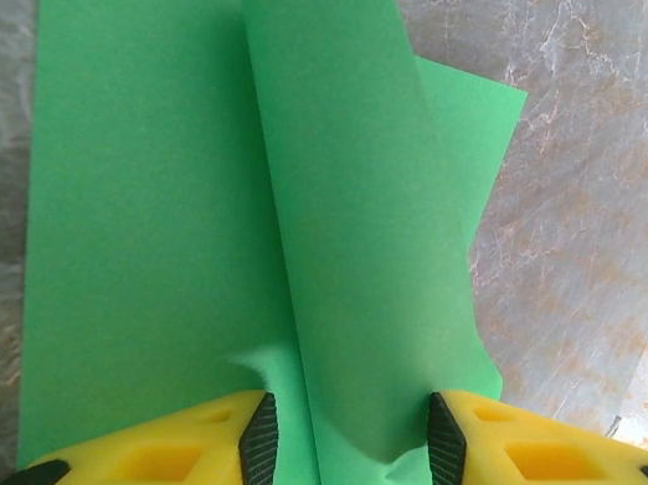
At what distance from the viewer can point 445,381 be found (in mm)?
92

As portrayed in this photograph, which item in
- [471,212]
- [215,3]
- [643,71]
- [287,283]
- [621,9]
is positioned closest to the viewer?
[215,3]

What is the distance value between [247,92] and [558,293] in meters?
0.189

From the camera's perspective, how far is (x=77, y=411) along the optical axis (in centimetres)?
6.8

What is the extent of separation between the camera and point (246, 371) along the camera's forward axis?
8.6 cm

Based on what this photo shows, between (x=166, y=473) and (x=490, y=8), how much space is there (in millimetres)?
106

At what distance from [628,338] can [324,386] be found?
428 mm

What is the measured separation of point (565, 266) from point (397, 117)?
17.0 cm

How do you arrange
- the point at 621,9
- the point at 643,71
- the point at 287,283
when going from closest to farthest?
the point at 287,283, the point at 621,9, the point at 643,71

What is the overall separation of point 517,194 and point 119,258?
118 millimetres

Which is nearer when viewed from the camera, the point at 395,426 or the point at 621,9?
the point at 395,426

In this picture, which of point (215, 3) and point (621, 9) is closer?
point (215, 3)

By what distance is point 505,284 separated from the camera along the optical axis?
164 mm

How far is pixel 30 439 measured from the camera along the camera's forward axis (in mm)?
65

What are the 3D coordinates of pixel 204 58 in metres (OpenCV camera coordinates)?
(-0.015, -0.023, 0.062)

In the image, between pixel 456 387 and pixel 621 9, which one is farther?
pixel 621 9

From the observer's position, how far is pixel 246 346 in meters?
0.084

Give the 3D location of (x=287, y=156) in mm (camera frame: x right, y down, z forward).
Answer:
(-5, -12, 68)

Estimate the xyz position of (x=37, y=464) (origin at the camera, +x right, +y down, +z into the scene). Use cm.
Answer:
(-3.7, 2.9, 6.6)

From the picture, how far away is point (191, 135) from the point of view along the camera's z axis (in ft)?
0.214

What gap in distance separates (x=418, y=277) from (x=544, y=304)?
150mm

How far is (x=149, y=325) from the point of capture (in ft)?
0.232

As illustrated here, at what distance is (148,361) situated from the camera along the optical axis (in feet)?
0.238
